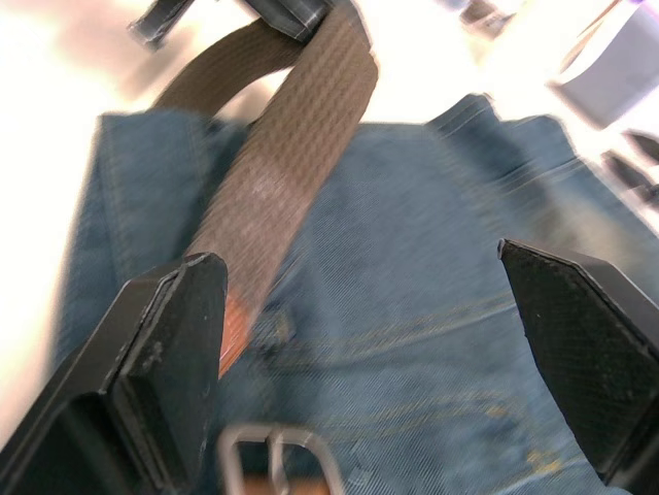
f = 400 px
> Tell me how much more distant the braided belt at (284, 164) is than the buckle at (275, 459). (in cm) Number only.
3.7
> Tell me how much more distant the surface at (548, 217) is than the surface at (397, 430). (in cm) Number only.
13.7
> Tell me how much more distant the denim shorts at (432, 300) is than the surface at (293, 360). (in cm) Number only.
5.5
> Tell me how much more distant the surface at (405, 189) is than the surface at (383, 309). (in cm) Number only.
6.2
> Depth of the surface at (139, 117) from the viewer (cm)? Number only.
19.9
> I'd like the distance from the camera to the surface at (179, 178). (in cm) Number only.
18.8
